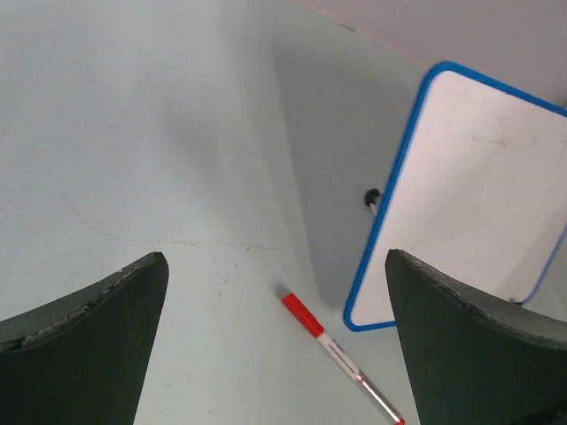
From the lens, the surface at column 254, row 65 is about 17.0 in away.
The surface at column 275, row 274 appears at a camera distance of 12.5 in.
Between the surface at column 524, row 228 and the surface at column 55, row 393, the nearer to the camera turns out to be the surface at column 55, row 393.
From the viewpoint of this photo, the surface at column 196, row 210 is 12.0 in away.
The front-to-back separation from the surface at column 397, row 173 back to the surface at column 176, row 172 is 1.9 in.
